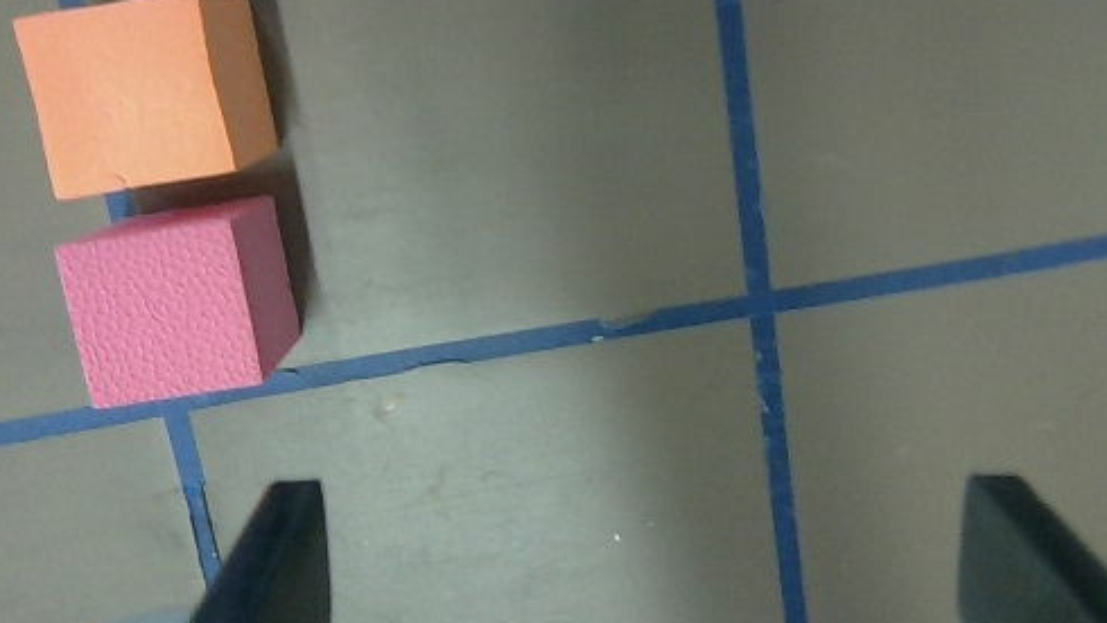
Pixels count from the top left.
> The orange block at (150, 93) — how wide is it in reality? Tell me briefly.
I'd put it at 7.6 centimeters.
